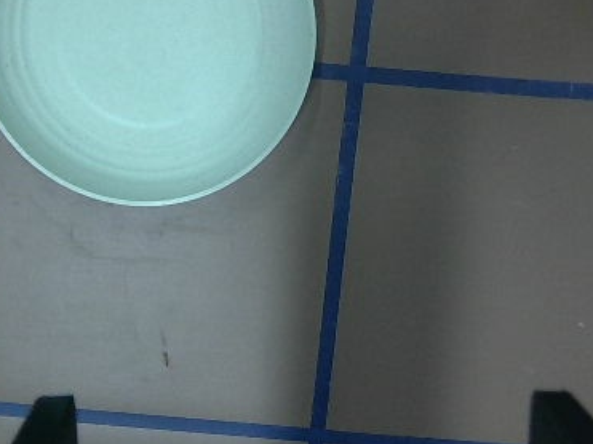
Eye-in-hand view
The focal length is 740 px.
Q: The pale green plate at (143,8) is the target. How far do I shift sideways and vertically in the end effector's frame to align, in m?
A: left 0.072 m and up 0.110 m
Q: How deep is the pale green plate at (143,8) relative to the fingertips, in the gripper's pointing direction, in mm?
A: 298 mm
